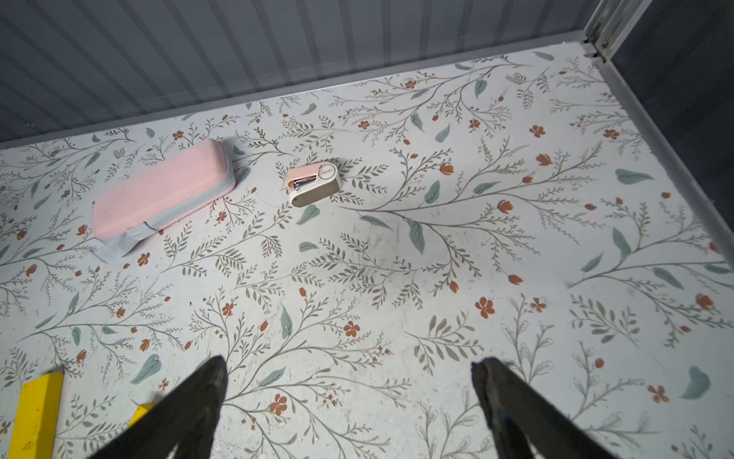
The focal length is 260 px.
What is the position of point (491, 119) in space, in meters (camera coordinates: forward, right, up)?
(0.325, 0.170, 0.124)

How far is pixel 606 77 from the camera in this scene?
32.9 cm

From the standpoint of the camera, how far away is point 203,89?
1.451ft

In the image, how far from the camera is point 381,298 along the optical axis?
0.848 feet

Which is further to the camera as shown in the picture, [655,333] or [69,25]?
[69,25]

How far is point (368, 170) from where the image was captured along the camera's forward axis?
12.71 inches

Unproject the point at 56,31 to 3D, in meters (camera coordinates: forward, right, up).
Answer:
(0.354, -0.414, 0.249)

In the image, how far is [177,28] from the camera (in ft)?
1.176

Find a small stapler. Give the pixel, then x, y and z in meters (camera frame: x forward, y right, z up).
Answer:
(314, 184), at (0.294, -0.048, 0.043)

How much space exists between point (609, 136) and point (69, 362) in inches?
25.31

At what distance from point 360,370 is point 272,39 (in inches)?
16.62

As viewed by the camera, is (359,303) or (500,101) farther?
(500,101)

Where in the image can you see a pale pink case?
(163, 190)

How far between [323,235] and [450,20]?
0.338 meters

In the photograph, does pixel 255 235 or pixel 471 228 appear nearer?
pixel 471 228

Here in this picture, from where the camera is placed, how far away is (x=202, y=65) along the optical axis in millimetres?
405

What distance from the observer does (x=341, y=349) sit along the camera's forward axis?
0.245 m

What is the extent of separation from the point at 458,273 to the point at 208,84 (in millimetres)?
474

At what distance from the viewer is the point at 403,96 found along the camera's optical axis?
0.364 m
